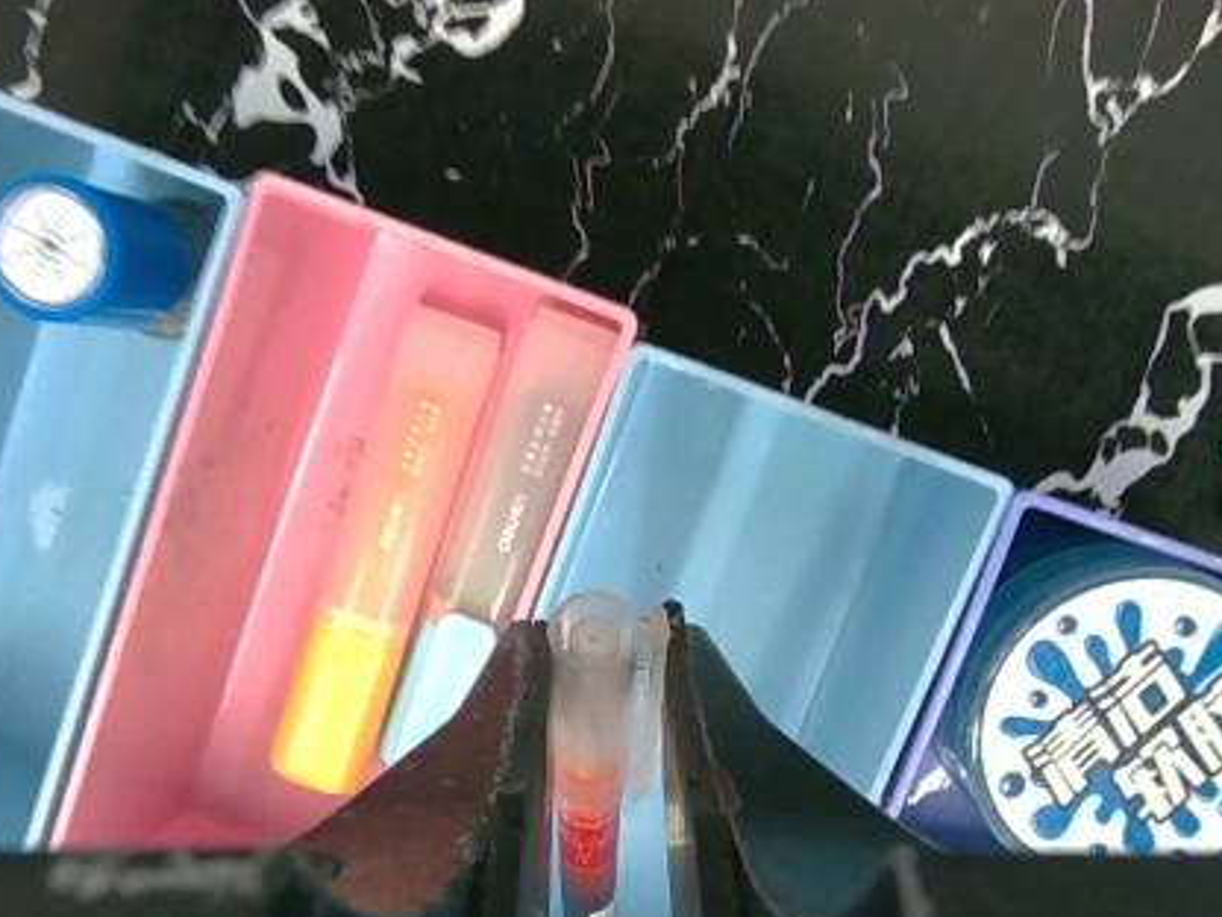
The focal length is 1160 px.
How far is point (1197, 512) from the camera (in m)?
0.277
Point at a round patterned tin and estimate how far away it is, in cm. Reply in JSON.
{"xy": [1132, 709], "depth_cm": 20.9}
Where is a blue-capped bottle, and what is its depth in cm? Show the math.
Position in the image: (89, 254)
Edge pixels: (74, 322), (106, 193)
Span in the image = sqrt((106 - 74)^2 + (322 - 193)^2) = 133 px
Physical span: about 2.5 cm
Depth = focal length * physical span / span in the image = 1160 * 2.5 / 133 = 21.8 cm
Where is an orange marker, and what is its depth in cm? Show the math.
Position in the image: (415, 457)
Edge pixels: (312, 785), (457, 319)
Span in the image = sqrt((457 - 312)^2 + (785 - 319)^2) = 488 px
Physical span: about 11.5 cm
Depth = focal length * physical span / span in the image = 1160 * 11.5 / 488 = 27.3 cm
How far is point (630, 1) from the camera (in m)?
0.268
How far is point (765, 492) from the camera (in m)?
0.277
